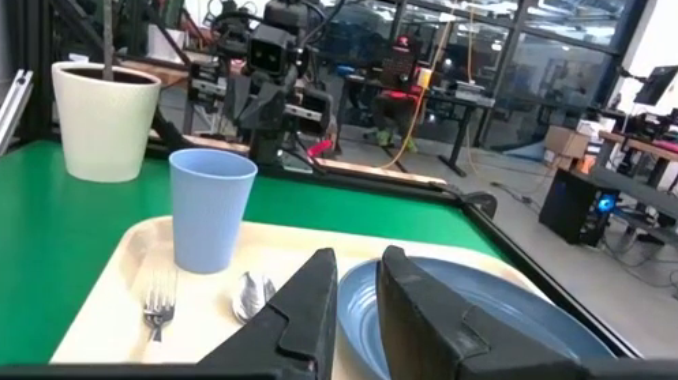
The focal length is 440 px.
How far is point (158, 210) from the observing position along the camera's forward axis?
537mm

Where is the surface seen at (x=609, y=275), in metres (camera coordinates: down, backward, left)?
(0.569, -2.961, -1.784)

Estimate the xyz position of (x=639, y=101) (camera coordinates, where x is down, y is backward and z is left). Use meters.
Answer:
(-0.737, -3.764, -2.497)

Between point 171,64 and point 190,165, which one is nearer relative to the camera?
point 190,165

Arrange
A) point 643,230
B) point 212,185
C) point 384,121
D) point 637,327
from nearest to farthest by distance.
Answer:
1. point 212,185
2. point 637,327
3. point 643,230
4. point 384,121

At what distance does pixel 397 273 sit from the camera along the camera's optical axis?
90mm

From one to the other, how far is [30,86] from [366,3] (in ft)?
14.070

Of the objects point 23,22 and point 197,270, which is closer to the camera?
point 197,270

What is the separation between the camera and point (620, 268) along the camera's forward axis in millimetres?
3115

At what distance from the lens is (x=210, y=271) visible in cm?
42.6

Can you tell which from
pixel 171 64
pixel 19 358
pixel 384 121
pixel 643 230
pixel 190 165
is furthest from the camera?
pixel 384 121

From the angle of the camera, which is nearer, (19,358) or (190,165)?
(19,358)

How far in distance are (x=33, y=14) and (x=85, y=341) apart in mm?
538

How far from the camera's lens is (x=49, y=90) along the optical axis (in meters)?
0.653

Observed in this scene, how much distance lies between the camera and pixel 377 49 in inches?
181.85

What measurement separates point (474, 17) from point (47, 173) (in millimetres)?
5076

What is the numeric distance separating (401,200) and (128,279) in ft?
1.658

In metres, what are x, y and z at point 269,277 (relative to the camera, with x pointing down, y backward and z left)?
(0.086, -0.434, 0.069)

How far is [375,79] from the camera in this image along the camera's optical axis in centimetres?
449.0

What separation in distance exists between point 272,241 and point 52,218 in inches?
9.26

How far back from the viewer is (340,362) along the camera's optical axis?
34.9 centimetres

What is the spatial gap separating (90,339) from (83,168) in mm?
344

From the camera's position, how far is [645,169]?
11.860ft
